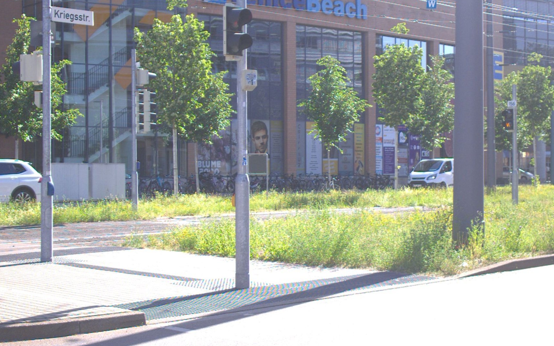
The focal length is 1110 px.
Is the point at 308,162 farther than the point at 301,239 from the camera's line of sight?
Yes

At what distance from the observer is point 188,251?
1756cm

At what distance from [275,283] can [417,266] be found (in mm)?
2492

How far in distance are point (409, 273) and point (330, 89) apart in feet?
146

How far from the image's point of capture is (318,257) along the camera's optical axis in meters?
15.3

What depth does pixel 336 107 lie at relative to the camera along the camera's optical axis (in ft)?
193

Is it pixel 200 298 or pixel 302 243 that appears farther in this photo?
pixel 302 243

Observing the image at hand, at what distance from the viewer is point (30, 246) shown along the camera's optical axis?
19176 mm

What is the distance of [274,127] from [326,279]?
2163 inches

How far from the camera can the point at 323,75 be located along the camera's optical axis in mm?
58874

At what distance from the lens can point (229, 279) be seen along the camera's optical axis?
1336 cm

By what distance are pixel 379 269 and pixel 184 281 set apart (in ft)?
9.94

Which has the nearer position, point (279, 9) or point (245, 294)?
point (245, 294)

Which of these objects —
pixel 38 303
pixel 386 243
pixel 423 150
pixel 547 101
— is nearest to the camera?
pixel 38 303

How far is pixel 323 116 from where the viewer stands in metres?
58.2

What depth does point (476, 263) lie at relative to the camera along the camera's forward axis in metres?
15.0

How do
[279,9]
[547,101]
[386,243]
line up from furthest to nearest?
[279,9] → [547,101] → [386,243]

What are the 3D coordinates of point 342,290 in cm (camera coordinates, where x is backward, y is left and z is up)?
(-1247, -73, -131)

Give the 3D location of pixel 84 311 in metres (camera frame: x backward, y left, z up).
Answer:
(-9.99, 1.73, -1.24)

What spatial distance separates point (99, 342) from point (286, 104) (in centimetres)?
6009

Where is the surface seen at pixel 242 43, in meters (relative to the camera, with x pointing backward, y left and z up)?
(-12.16, 0.37, 1.41)

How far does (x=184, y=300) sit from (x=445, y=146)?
56.0m

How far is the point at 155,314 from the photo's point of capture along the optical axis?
10.5 meters
